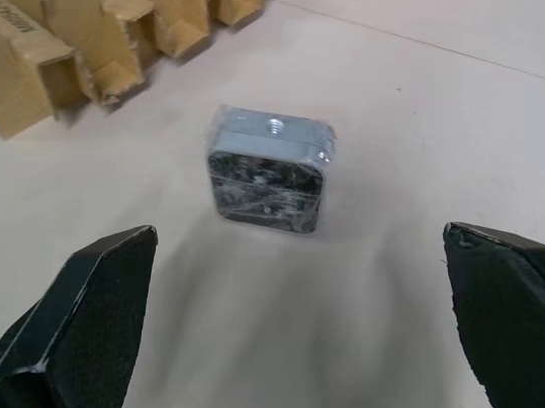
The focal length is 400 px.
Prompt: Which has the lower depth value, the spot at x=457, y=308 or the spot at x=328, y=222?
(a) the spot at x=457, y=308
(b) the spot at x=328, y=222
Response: (a)

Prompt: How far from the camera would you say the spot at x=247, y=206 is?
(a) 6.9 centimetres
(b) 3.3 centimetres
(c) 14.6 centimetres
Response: (c)

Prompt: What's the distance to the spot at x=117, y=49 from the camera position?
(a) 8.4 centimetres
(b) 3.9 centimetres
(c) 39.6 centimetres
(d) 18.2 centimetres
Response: (d)

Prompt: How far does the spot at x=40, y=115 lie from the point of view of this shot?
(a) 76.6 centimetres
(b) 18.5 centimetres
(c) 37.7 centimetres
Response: (b)

